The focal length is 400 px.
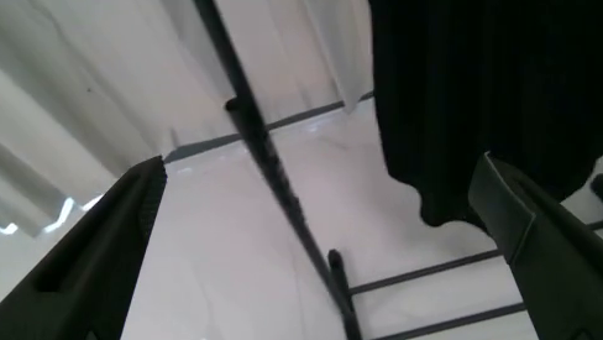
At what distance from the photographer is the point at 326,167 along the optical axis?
1380 mm

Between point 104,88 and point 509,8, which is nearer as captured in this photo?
point 509,8

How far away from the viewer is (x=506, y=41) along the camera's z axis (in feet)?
1.449

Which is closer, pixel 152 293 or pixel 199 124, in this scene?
pixel 152 293

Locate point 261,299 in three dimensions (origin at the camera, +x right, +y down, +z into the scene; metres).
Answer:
(-0.112, 0.367, 1.128)

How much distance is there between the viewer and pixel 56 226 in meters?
1.534

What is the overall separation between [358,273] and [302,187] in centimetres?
36.8

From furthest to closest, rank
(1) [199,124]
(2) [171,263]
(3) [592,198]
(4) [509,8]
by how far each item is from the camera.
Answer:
(1) [199,124]
(2) [171,263]
(3) [592,198]
(4) [509,8]

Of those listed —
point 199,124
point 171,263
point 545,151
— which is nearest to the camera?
point 545,151

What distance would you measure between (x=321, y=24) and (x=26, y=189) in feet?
3.972

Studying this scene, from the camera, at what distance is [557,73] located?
42.4cm

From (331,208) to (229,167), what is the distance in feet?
1.483

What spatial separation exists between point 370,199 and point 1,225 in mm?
1466

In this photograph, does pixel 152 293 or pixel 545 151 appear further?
pixel 152 293

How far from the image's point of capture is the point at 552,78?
1.413ft

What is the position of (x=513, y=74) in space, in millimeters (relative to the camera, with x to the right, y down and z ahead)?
(240, -108, 465)

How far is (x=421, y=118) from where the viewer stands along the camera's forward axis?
0.626 meters

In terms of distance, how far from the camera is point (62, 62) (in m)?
1.236

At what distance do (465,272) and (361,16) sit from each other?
2.786 ft

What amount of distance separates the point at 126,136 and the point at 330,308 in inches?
38.72

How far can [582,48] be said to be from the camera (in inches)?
15.50

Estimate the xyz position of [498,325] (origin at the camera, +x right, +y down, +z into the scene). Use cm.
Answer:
(45.6, 36.0, 93.2)

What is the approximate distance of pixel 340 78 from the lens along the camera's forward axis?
4.671 feet
